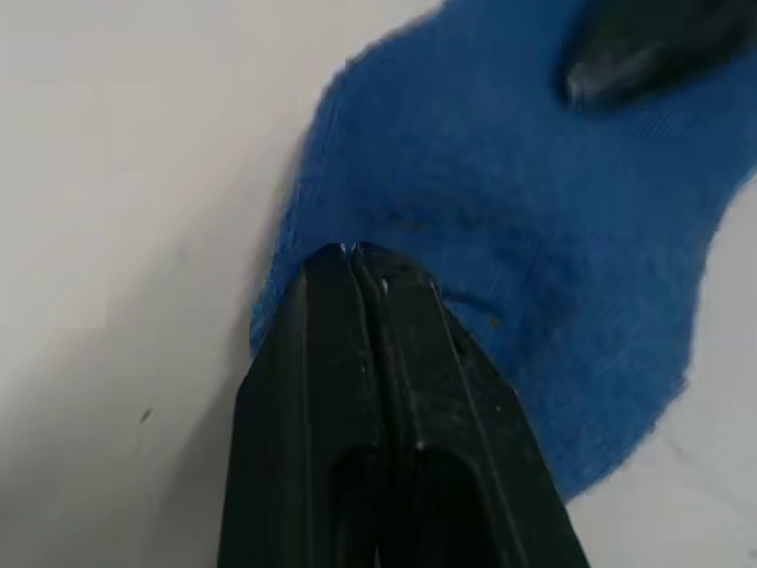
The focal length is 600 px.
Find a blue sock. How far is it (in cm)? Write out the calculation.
Position in the image: (562, 226)
Edge pixels: (316, 117), (697, 285)
Size in the image = √((697 − 316)² + (285 − 117)²) = 416 px
Actual size ≈ 7.4 cm
Depth = focal length × actual size ÷ size in the image = 600 × 7.4 ÷ 416 = 10.7 cm
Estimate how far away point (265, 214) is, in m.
0.11
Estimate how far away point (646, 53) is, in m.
0.12
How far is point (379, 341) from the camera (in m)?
0.07
